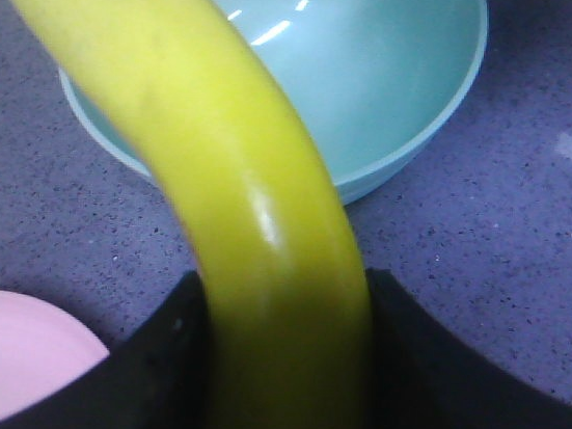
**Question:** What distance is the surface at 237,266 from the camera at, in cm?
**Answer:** 9.6cm

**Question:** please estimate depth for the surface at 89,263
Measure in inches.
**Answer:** 11.3in

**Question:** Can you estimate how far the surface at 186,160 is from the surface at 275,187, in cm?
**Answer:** 1.8cm

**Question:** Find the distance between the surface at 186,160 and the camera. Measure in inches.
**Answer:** 3.8in

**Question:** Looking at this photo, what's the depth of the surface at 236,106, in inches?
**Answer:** 3.7in

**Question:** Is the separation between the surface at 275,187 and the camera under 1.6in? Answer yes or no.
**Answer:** no

